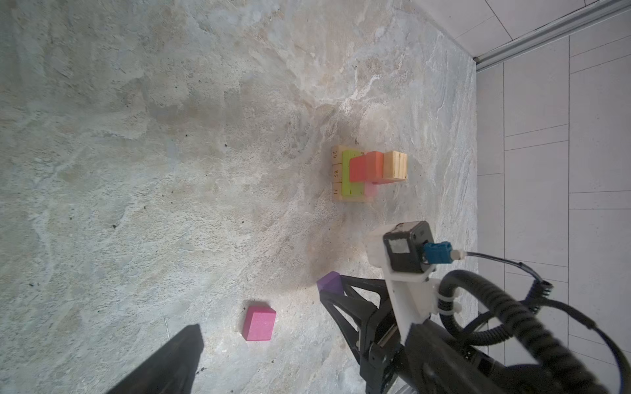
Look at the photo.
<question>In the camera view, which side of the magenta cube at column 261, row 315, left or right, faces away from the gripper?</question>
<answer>Left</answer>
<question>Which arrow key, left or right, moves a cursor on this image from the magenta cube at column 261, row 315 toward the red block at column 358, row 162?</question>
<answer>Right</answer>
